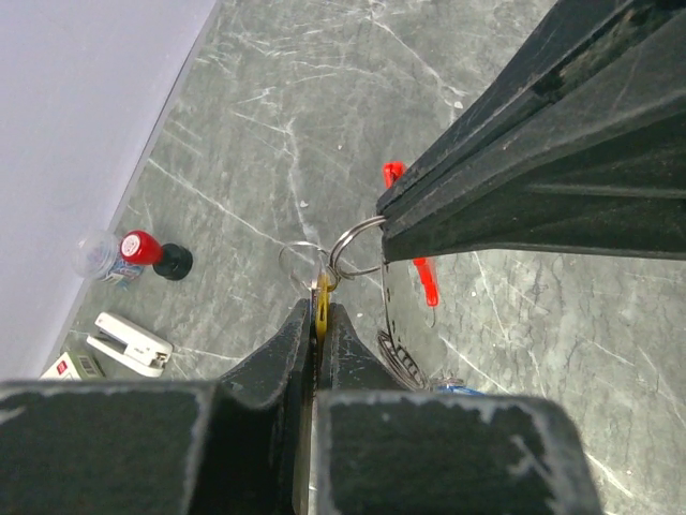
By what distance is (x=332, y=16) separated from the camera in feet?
1.746

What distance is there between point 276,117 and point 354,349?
467 mm

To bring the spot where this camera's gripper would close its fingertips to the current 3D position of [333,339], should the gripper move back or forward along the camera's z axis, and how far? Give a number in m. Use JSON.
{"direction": "back", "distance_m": 0.046}

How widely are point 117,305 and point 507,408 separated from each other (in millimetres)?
556

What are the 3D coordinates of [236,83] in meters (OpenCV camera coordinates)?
(-0.140, -0.234, 0.553)

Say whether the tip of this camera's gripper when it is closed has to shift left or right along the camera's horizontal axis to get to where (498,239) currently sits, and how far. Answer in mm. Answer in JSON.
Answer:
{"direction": "right", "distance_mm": 38}

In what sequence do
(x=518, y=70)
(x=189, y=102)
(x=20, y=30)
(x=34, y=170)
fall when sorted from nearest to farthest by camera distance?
(x=518, y=70)
(x=20, y=30)
(x=34, y=170)
(x=189, y=102)

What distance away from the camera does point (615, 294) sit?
342 mm

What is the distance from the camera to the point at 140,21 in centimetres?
54.0

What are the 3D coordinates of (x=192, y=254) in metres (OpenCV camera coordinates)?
(-0.176, -0.007, 0.494)

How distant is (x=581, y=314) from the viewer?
1.136 feet

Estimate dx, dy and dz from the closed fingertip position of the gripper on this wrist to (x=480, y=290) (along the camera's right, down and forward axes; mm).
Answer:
(124, 8, 229)

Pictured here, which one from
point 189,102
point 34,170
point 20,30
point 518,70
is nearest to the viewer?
point 518,70

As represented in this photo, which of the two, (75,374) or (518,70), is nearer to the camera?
(518,70)

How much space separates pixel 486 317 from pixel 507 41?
296 mm

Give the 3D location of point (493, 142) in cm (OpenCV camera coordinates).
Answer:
(3.1, -2.4, 8.6)

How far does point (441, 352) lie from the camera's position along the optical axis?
1.226 ft

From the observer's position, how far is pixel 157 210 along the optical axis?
0.532 metres

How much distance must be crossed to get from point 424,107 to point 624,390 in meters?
0.321

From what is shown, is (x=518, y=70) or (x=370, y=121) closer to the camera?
(x=518, y=70)

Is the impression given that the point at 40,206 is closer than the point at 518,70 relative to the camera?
No

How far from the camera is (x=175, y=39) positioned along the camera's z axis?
592 millimetres

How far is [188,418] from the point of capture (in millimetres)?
33

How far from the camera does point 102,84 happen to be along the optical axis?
0.519 m

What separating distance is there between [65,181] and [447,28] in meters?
0.489

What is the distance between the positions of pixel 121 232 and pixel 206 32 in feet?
1.029

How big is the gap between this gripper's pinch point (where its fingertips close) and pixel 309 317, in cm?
3.0
